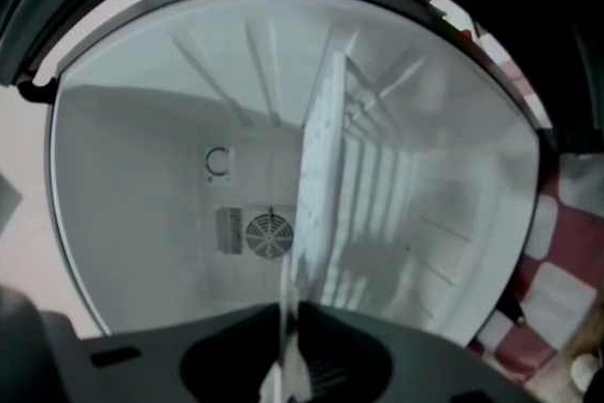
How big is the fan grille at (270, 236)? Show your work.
True span ~ 8.0 cm
Endpoints: (253, 219), (286, 252)
Span in the image = sqrt((286 - 253)**2 + (252 - 219)**2) = 47 px
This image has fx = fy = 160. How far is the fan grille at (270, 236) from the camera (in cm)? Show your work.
Depth = focal length * true span / span in the image = 160 * 8.0 / 47 = 27.2 cm
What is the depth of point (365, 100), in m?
0.111
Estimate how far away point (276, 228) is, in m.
0.268
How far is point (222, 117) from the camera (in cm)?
17.1
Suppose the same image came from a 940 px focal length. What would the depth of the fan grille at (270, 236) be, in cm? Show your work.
Depth = focal length * true span / span in the image = 940 * 8.0 / 47 = 160.0 cm
